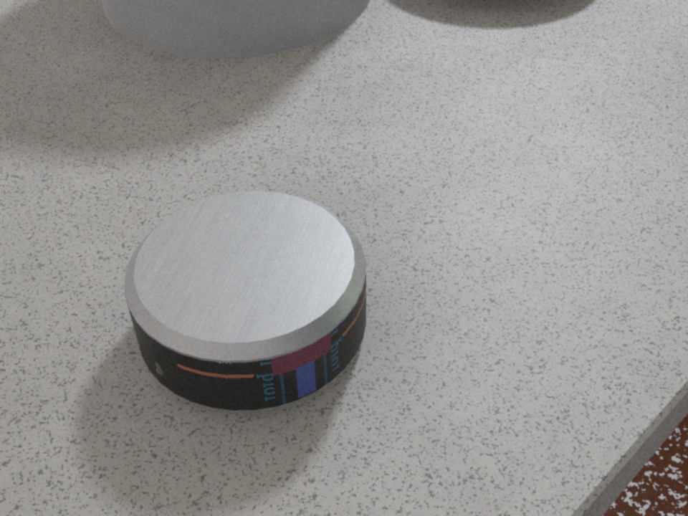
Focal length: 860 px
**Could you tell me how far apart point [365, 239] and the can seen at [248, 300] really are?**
about 8.7 cm

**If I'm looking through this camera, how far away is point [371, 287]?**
about 34.0 cm

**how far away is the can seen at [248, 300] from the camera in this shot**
about 28.7 cm

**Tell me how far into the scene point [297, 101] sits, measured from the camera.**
about 43.8 cm

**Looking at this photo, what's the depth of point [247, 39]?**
about 46.3 cm

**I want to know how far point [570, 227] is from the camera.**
about 36.3 cm

